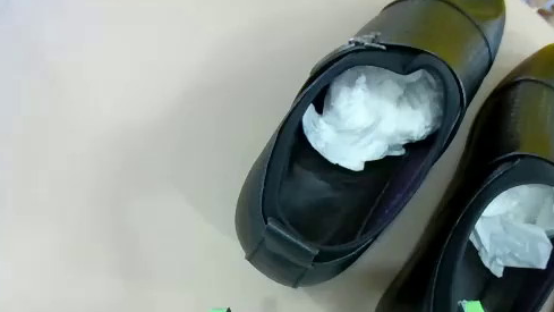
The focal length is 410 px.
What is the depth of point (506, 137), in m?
0.221
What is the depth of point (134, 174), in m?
0.248
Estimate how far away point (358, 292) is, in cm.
26.0
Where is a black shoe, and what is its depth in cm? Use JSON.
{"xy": [309, 213], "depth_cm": 20.9}
